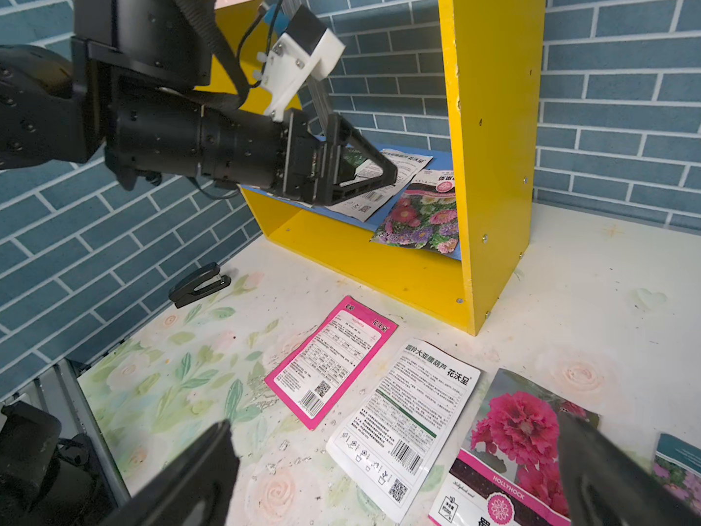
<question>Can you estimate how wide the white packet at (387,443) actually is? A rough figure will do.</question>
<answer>approximately 105 mm</answer>
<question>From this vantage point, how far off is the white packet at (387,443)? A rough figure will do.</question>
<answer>approximately 381 mm</answer>
